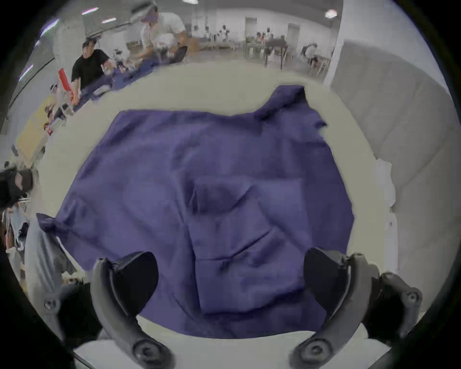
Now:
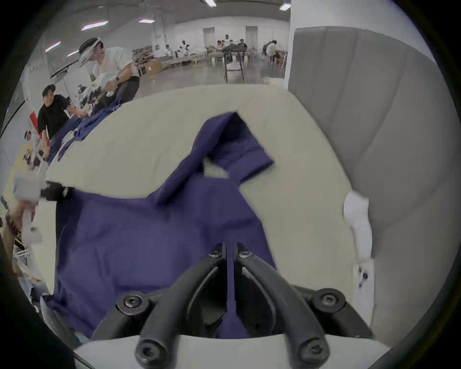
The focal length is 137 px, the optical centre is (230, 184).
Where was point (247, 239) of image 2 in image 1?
[320, 157]
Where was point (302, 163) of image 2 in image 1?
[345, 132]
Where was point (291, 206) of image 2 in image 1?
[342, 151]
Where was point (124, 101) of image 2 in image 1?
[173, 63]
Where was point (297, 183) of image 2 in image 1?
[344, 141]
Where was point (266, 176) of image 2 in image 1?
[324, 129]
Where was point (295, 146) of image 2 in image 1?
[340, 122]
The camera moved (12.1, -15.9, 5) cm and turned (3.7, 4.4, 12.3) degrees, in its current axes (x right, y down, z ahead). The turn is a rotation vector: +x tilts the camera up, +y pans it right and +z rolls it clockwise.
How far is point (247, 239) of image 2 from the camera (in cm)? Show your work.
Same point in image 1: (320, 157)
Lens distortion: too large to triangulate
Depth: about 20.0 cm
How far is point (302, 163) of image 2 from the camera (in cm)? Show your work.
Same point in image 1: (345, 132)
Lens distortion: too large to triangulate
Depth: about 28.9 cm
